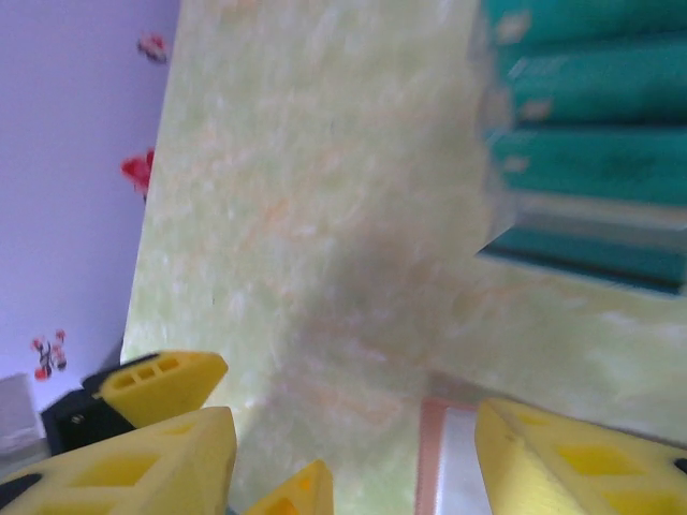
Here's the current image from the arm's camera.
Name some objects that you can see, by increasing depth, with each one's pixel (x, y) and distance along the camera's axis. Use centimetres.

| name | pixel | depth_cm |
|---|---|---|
| teal box | [641, 81] | 14.8 |
| teal box | [622, 163] | 17.1 |

